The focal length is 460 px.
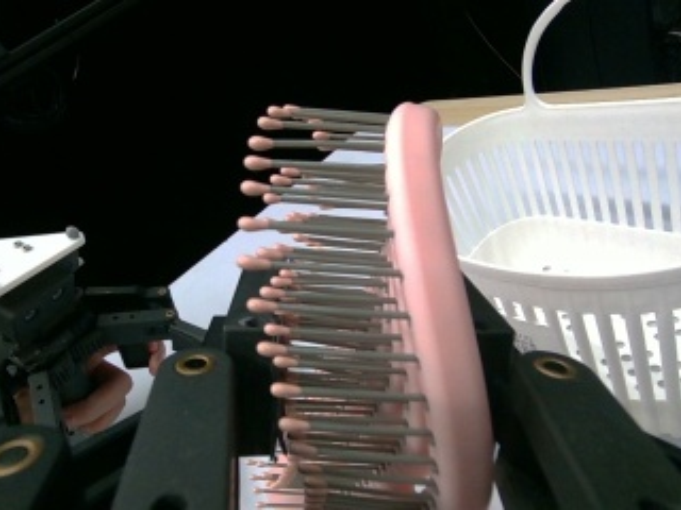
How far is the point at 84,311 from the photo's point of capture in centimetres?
27.7

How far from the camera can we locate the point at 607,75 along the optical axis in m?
1.21

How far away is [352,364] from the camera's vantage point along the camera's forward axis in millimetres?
74

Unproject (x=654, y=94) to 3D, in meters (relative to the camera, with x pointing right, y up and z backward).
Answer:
(0.270, 0.139, -0.421)

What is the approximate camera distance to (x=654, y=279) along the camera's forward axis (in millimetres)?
141

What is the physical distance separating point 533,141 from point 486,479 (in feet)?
0.75

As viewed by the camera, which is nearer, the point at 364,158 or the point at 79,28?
the point at 364,158

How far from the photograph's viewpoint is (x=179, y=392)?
63mm

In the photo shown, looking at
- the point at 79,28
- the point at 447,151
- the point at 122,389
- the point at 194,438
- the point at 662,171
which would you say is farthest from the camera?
the point at 79,28

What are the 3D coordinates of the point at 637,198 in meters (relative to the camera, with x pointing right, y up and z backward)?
(0.144, 0.028, -0.238)

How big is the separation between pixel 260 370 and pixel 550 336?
0.14 metres

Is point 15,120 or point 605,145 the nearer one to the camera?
point 605,145

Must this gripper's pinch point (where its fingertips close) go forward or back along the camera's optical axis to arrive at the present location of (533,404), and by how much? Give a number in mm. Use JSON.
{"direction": "back", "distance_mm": 47}

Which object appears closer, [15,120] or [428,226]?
[428,226]

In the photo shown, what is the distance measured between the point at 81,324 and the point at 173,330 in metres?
0.06

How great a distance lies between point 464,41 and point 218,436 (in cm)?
147.9

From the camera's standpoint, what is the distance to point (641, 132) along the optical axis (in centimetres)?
21.4

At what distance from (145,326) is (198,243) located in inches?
32.55

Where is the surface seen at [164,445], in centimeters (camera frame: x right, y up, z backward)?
(-2.1, -2.3, -5.3)

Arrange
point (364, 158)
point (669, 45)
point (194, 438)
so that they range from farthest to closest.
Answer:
point (669, 45) > point (364, 158) > point (194, 438)

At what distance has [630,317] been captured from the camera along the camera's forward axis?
0.15 m

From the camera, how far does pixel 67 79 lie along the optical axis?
2.749 feet

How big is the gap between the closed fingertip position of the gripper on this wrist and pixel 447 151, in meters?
0.17

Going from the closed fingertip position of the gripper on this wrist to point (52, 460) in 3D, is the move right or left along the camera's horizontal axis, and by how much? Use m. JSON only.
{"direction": "left", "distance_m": 0.033}

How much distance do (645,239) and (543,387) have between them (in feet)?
0.72

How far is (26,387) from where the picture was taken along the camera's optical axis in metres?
0.25

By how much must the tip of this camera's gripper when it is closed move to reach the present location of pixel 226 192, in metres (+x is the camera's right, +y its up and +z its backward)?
(-0.271, 0.155, -0.968)
